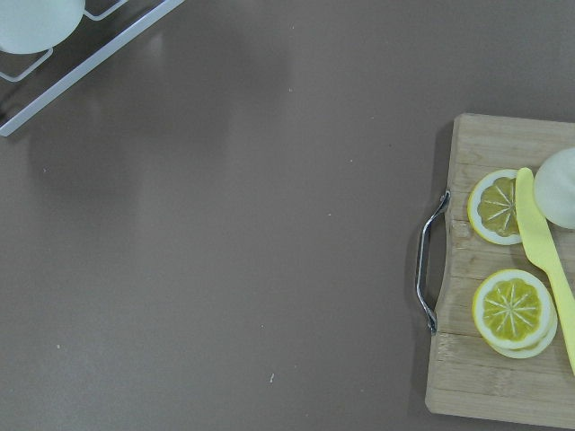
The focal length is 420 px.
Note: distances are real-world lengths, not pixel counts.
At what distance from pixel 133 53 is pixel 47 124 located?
97mm

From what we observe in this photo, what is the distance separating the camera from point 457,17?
346 millimetres

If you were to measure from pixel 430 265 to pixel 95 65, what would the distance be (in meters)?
0.330

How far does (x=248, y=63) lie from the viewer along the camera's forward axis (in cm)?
35.3

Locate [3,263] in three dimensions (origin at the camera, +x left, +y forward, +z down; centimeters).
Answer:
(24.7, 36.1, 3.9)

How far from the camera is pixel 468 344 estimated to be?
0.326m

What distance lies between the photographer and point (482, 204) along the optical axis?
1.061 feet

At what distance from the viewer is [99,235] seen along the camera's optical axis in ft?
1.172

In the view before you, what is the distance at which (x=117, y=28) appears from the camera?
355 millimetres

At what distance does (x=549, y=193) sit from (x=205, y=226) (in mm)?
264

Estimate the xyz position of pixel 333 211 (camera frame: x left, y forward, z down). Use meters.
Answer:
(-0.038, 0.348, -0.005)

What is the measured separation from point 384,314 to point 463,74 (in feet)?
0.687

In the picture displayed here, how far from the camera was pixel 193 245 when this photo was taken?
354 millimetres

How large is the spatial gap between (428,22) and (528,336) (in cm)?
26.0

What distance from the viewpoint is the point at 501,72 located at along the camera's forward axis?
1.127 feet

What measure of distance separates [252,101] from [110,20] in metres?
0.140

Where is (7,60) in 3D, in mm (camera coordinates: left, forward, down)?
(239, 354, -134)

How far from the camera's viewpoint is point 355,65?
0.349 m
